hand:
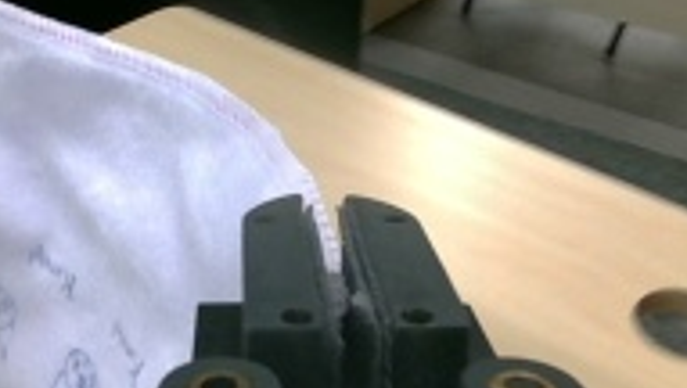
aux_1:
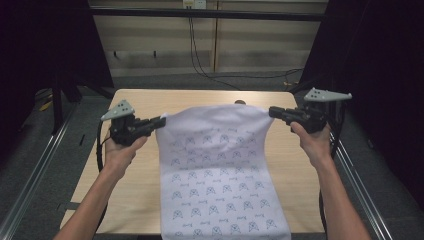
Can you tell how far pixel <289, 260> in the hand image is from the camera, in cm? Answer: 9.2 cm
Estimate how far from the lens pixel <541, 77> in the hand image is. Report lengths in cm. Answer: 187.7 cm
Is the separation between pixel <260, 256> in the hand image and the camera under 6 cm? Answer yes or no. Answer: no
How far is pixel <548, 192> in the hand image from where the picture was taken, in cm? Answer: 50.1 cm
